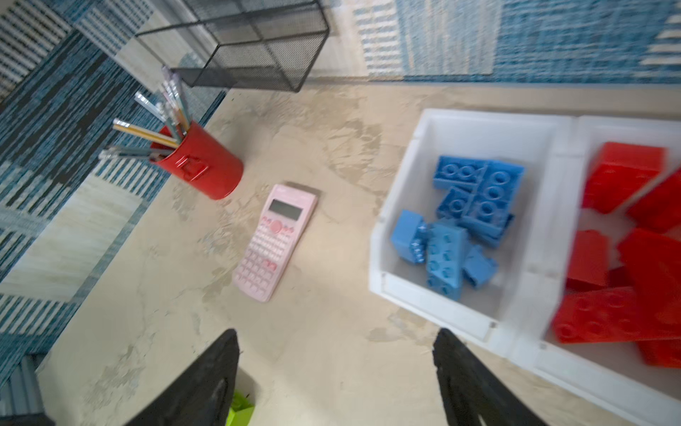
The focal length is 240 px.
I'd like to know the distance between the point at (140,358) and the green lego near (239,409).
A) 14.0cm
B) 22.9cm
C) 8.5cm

B

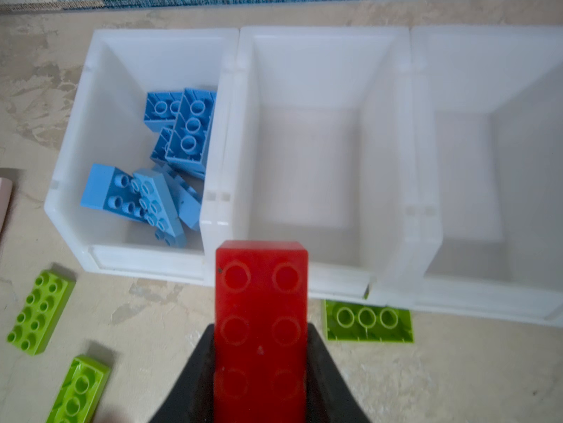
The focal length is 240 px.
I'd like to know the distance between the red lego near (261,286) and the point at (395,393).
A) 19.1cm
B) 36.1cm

A

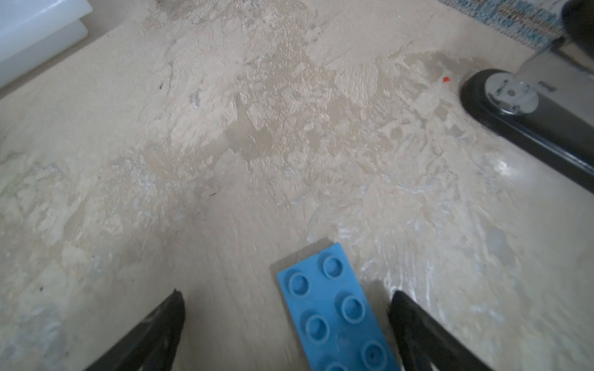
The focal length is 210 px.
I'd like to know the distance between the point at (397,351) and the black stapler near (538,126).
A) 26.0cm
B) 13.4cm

B

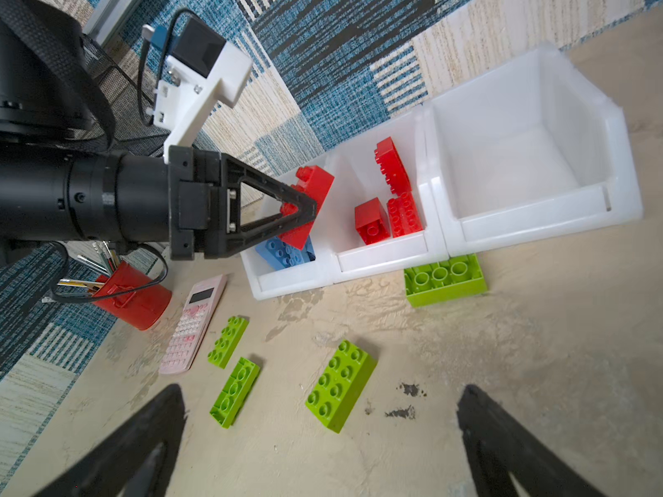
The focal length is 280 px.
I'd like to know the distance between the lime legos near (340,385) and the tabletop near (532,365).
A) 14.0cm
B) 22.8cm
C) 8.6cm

A

